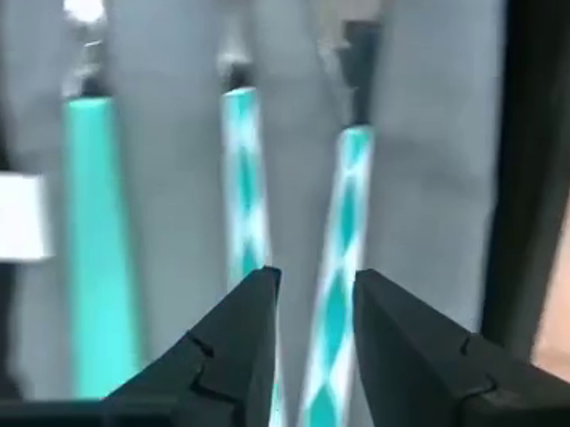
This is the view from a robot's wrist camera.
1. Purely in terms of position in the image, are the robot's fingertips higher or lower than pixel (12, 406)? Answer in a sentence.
The robot's fingertips are higher in the image.
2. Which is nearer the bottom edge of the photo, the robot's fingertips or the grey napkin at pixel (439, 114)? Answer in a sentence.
The robot's fingertips are nearer the bottom of the photo than the grey napkin at pixel (439, 114).
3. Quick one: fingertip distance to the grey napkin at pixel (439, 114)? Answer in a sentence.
That's about 63 millimetres.
